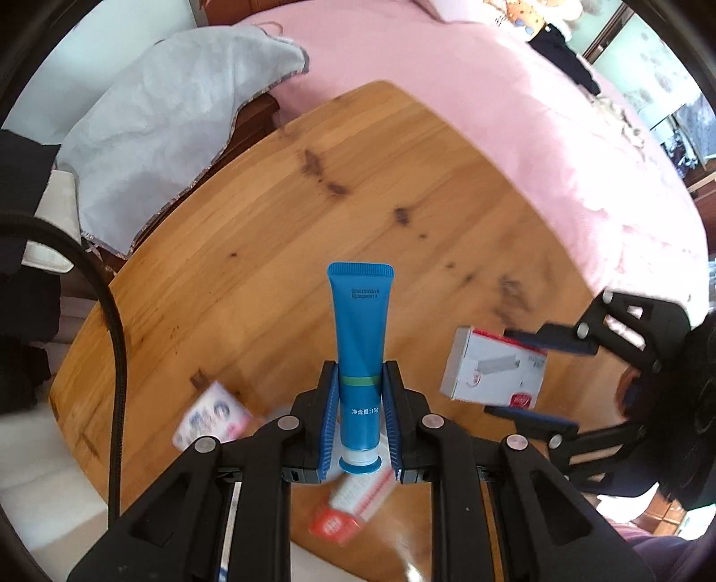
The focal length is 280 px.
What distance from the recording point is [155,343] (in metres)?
0.203

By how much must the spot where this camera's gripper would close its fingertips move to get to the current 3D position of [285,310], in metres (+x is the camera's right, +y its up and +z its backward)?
(-0.059, 0.026, -0.088)

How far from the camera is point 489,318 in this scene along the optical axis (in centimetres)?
22.8

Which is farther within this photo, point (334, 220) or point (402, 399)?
point (334, 220)

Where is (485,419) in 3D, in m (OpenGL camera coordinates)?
(0.116, -0.109, -0.215)

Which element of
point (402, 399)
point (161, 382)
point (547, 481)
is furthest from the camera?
point (161, 382)

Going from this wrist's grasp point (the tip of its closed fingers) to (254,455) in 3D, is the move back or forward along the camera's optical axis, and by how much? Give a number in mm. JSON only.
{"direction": "back", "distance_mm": 72}

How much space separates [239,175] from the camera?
0.770 feet

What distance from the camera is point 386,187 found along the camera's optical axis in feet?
0.785

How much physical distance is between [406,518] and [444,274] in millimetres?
232

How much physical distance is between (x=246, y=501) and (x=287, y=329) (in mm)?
176

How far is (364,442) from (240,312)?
0.507 feet

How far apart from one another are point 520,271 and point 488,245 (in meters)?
0.043

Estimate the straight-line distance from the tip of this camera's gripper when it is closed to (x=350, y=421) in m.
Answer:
0.028

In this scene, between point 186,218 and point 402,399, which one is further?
point 186,218

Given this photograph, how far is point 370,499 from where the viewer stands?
0.188 metres

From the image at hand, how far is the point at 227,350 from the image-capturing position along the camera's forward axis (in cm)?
20.9

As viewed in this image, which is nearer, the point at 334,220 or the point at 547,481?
the point at 547,481

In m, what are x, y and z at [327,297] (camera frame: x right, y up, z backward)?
(-0.025, 0.002, -0.222)

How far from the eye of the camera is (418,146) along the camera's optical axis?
9.80 inches

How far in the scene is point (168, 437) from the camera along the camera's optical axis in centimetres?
19.0

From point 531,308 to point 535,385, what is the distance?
0.320 feet

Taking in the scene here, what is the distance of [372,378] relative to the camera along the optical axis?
0.104 meters

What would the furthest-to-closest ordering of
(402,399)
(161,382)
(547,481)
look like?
(161,382) → (402,399) → (547,481)

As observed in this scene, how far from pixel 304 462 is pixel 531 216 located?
1.003 ft

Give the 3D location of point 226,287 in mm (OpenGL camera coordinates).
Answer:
(-113, 10, -217)

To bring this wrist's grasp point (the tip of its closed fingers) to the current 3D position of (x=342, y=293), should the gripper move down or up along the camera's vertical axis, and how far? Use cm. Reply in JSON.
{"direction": "up", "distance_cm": 3.7}
